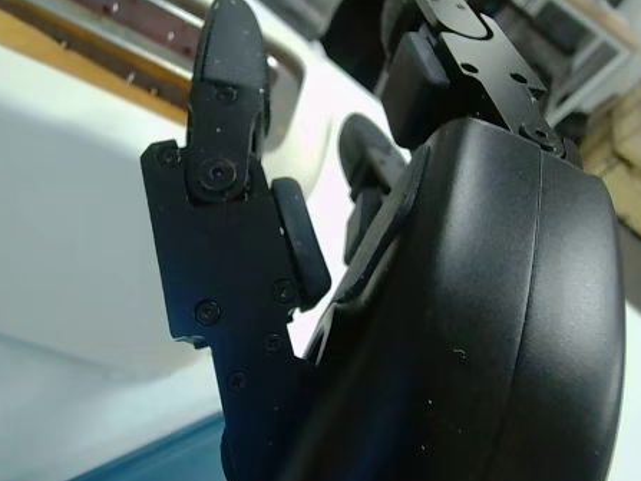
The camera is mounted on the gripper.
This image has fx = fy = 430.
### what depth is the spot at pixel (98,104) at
~5.3 inches.

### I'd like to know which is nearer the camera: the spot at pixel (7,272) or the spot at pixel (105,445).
The spot at pixel (7,272).

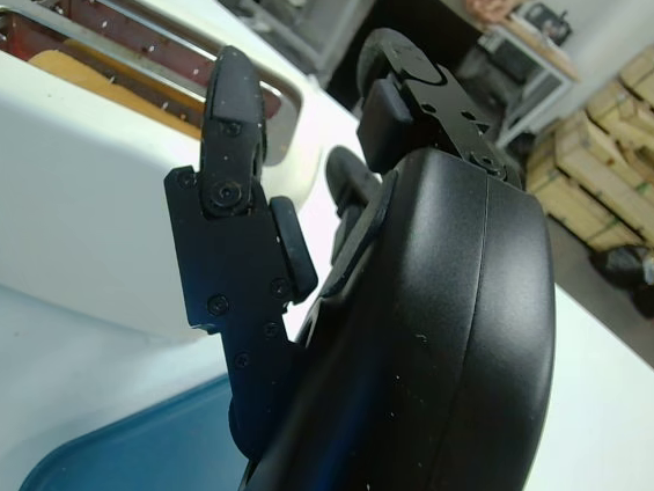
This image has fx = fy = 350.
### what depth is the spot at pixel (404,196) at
~2.8 inches.

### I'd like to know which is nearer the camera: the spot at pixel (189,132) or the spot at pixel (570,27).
The spot at pixel (189,132).

